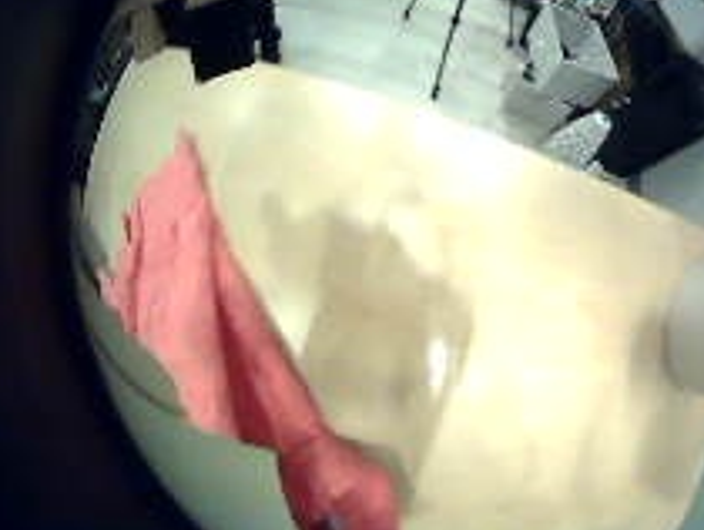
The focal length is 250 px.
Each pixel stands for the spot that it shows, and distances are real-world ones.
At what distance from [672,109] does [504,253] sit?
0.994m

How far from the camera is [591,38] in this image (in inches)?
17.17

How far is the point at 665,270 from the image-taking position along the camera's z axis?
120mm

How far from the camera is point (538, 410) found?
6.18 inches

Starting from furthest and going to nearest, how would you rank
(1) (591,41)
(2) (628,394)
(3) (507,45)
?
(3) (507,45) > (1) (591,41) > (2) (628,394)

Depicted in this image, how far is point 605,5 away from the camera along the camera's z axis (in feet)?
1.114

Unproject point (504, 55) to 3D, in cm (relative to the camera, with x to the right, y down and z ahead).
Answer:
(61.2, -106.1, 84.0)

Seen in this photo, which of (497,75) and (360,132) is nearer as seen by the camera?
(360,132)

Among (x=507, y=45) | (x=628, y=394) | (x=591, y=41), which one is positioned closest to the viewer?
(x=628, y=394)

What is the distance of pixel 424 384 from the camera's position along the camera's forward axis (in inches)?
7.08

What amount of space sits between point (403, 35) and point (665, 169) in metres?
1.425

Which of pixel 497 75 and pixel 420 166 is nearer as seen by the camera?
pixel 420 166

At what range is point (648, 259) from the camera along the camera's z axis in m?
0.128

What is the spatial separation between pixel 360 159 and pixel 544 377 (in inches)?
8.93

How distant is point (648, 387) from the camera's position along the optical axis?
0.124 metres

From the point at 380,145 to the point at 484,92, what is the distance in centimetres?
104.4

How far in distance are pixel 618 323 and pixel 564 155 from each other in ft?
2.640

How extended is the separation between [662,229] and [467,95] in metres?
1.032

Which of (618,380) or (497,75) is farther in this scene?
(497,75)

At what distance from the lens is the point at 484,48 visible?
86.7 cm

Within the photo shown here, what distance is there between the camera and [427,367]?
180 millimetres

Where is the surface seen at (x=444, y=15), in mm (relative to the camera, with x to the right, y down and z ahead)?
(277, -1325, 940)

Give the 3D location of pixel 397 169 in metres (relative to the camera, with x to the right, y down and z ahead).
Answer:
(0.030, -0.073, 0.193)
